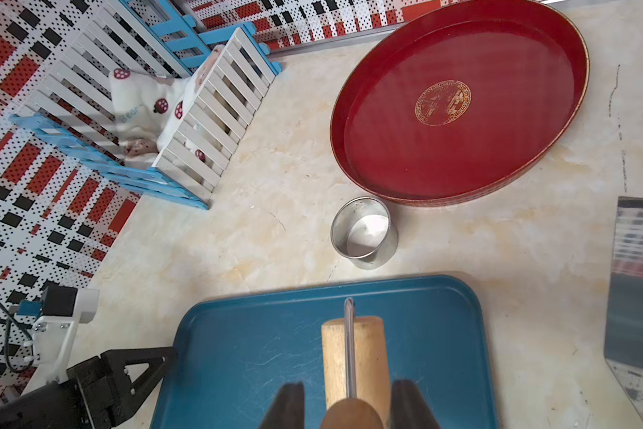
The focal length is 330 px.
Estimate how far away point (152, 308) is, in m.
0.499
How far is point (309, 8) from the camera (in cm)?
63.3
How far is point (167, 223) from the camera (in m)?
0.583
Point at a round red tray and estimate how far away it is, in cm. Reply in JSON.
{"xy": [455, 104], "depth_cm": 41.3}
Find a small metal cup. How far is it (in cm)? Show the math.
Pixel: (364, 238)
Edges: (338, 212), (394, 252)
Apparent size = sqrt((394 - 338)^2 + (252 - 212)^2) = 69 px
True size ≈ 8.0 cm
Depth = focal length * true size / apparent size = 330 * 8.0 / 69 = 38.3 cm
